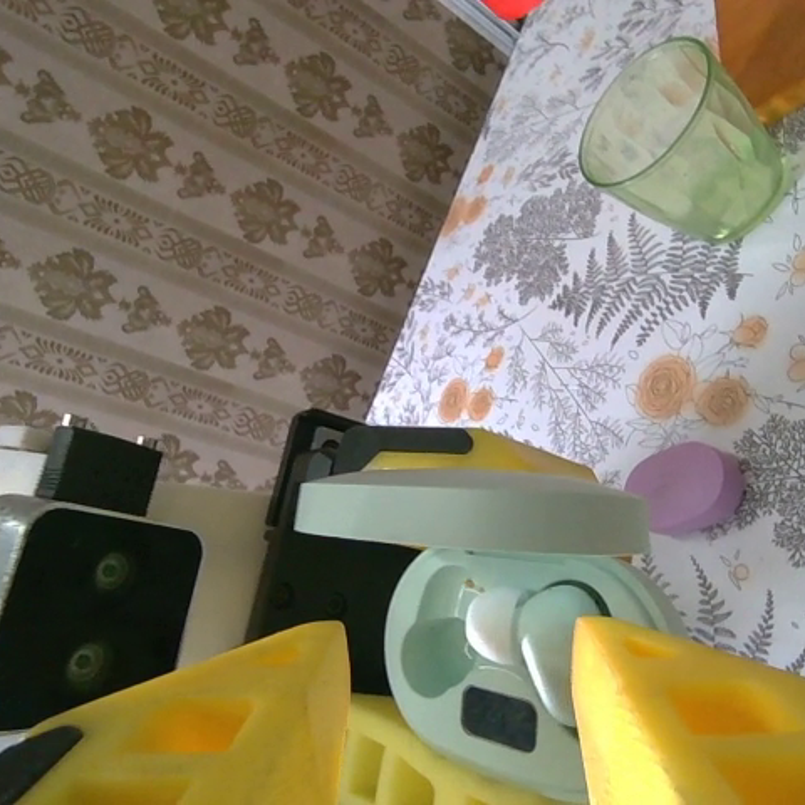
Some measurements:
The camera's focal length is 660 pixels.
in this photo, which way does the pale whitish plastic earbud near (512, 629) have to slide to end up at the translucent green plastic tumbler: right or left?
Answer:
right
quick one: in the image, would the pale whitish plastic earbud go down or up to get to the translucent green plastic tumbler?
Answer:
up
does moving the translucent green plastic tumbler to the pale whitish plastic earbud mean bringing it closer to the camera or farther from the camera?
Answer:
closer
